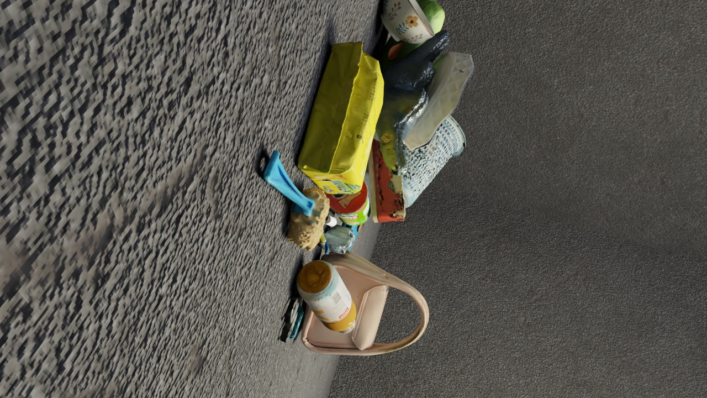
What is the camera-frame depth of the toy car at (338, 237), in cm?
95.8
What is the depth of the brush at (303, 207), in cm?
56.4
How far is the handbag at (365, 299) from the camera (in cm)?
96.6
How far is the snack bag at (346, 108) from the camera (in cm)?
68.1
